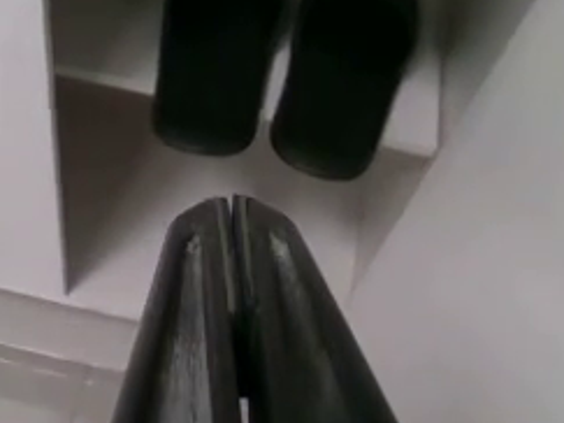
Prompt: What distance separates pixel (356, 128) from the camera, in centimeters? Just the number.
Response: 54.1

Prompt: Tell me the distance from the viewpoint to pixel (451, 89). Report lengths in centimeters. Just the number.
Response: 57.0

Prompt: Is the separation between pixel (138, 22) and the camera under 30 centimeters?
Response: no

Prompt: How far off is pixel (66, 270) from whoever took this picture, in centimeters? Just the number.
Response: 69.4

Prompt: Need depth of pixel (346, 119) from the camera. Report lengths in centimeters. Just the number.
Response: 54.2

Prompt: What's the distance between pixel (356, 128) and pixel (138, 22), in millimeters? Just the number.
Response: 177

